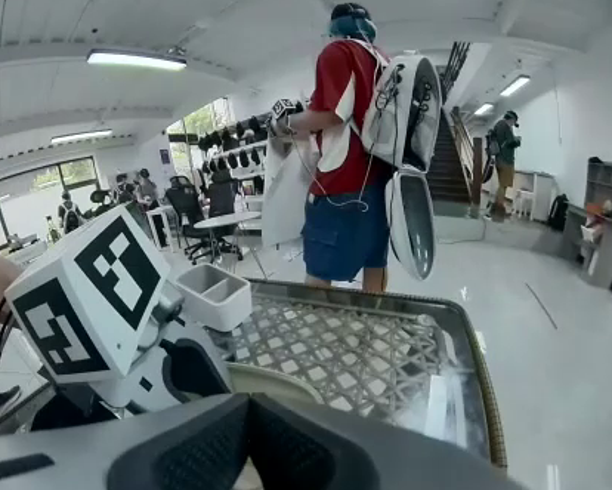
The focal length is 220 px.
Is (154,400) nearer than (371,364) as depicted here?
Yes

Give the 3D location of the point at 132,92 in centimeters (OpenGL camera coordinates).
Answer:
(-272.7, 279.5, -281.2)

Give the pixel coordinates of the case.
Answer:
(259, 385)

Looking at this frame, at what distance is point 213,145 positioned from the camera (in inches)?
135.51

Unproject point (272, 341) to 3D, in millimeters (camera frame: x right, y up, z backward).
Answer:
(-50, -154, -334)

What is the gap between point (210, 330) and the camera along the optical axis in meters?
0.351

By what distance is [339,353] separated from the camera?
0.311 m

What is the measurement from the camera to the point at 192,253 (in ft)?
9.343

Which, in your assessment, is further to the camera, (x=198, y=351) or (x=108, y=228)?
(x=198, y=351)

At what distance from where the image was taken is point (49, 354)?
0.059 metres

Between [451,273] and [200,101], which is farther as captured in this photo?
[200,101]

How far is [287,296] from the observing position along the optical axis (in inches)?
18.17

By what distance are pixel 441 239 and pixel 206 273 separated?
3.253 meters

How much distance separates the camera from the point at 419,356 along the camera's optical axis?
0.983 feet

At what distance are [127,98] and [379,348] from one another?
16.334 ft

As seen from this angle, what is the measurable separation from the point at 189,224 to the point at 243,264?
99.0cm

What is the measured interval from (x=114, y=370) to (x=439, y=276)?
2347 mm

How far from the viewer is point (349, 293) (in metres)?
0.450
